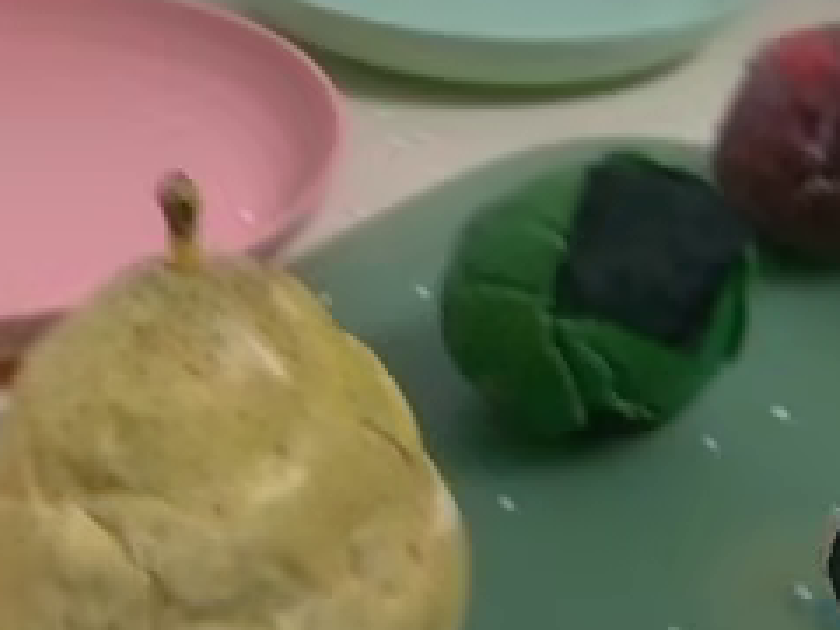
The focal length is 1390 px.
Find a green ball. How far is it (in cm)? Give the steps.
Pixel: (596, 288)
Opposite edges: (448, 352), (749, 247)
Size in pixels = √((749 - 448)² + (352 - 247)²) = 319 px
Physical size ≈ 6.0 cm
Distance = focal length × physical size / size in pixels = 1390 × 6.0 / 319 = 26.1 cm
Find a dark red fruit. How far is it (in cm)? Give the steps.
Pixel: (831, 159)
Opposite edges: (831, 26), (831, 260)
Size in pixels = 260 - 26 = 234 px
Physical size ≈ 5.5 cm
Distance = focal length × physical size / size in pixels = 1390 × 5.5 / 234 = 32.7 cm
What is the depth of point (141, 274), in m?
0.178
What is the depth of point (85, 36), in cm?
42.4
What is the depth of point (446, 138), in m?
0.399
